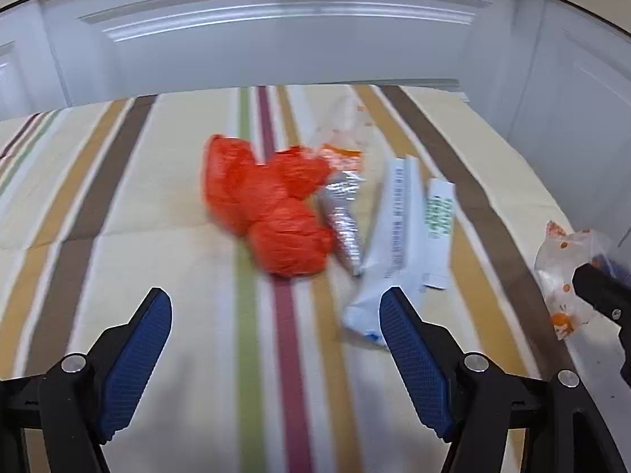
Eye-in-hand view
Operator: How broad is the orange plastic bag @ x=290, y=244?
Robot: The true width of the orange plastic bag @ x=290, y=244 is 3.9 cm.
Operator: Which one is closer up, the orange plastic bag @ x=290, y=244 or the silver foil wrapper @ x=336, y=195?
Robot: Checking the orange plastic bag @ x=290, y=244 against the silver foil wrapper @ x=336, y=195, the one with less depth is the orange plastic bag.
